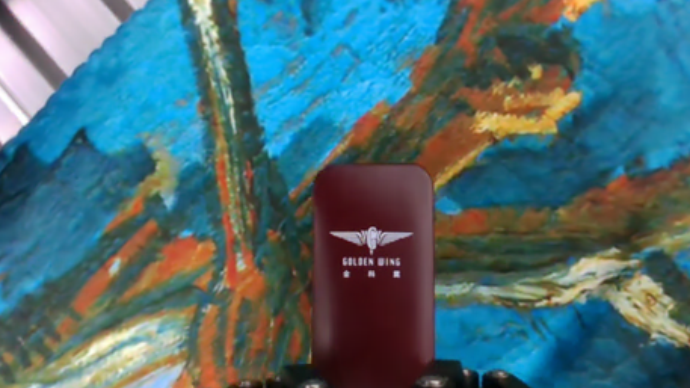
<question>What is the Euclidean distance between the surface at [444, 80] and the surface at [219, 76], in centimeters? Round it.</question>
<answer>About 10 centimeters.</answer>
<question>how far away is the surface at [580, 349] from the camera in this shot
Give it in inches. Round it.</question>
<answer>About 11 inches.</answer>
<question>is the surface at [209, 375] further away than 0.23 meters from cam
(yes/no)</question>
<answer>Yes.</answer>
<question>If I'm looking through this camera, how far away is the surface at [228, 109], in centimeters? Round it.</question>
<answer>About 29 centimeters.</answer>
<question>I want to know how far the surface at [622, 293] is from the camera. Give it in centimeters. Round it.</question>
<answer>About 29 centimeters.</answer>
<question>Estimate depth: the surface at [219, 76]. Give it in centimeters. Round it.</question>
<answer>About 29 centimeters.</answer>
